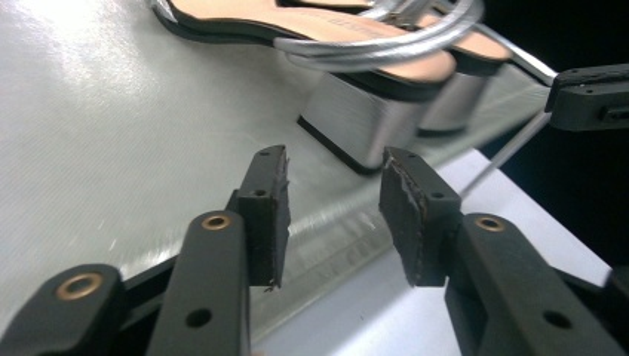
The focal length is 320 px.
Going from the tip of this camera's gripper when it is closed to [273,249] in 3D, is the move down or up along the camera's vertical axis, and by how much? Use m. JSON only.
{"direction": "down", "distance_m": 0.024}

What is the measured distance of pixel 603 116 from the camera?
6.73 inches

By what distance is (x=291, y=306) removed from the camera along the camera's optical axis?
28.9 cm

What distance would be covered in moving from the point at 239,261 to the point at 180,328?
1.7cm

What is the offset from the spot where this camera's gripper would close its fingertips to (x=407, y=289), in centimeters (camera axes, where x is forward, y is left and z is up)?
(23.0, -9.2, -12.2)

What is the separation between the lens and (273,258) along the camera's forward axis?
0.09 meters

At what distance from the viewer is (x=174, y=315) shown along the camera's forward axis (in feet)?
0.17

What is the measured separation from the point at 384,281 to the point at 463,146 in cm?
18.6

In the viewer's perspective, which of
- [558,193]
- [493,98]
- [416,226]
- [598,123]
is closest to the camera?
[416,226]

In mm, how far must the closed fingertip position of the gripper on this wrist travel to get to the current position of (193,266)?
57

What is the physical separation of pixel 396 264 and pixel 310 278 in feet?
0.34

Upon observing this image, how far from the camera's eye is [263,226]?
84 mm

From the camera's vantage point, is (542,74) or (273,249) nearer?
(273,249)

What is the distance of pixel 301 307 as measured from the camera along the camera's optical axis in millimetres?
292

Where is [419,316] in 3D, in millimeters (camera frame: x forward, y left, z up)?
(322, -105, -139)

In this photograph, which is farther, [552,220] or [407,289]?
[552,220]

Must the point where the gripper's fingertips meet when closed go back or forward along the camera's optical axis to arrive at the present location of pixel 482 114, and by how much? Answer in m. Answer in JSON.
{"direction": "forward", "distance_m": 0.125}

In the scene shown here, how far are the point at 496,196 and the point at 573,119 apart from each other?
33.1 centimetres

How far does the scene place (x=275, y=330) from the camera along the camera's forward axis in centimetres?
27.8

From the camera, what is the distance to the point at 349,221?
14.59 inches

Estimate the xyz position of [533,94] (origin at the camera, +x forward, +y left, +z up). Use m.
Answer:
(0.277, -0.189, 0.073)

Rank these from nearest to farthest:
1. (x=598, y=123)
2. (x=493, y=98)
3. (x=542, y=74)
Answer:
(x=598, y=123) → (x=493, y=98) → (x=542, y=74)

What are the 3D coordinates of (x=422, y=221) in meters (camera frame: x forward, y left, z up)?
(0.081, -0.027, -0.011)

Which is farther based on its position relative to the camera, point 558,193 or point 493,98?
point 558,193

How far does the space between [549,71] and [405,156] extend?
0.29m

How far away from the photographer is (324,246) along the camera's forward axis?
1.117 ft

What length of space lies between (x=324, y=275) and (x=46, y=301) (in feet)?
0.91
